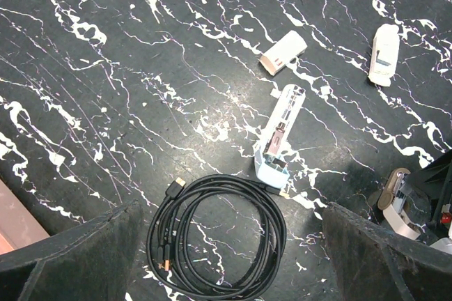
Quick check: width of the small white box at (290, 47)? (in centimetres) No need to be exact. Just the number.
3
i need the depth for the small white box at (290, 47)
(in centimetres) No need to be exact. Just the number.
38
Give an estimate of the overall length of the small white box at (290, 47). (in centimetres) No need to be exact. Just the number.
6
